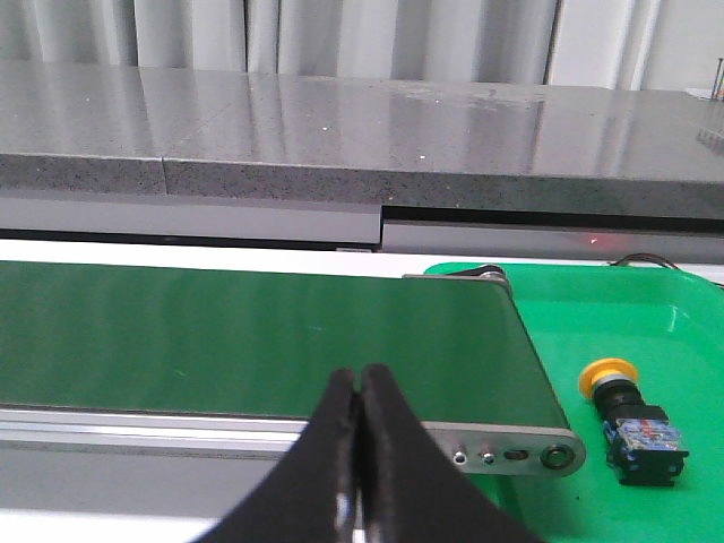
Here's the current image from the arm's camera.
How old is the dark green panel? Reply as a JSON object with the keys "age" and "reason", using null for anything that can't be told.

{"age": null, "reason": "The photo doesn't show how old the panel is."}

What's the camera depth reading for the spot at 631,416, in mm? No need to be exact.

approx. 336 mm

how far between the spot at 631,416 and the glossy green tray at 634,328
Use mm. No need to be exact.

approx. 170 mm

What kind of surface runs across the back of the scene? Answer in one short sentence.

A shiny grey countertop with a speckled edge runs across the back.

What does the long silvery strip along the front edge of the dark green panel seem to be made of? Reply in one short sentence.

It seems to be made of metal.

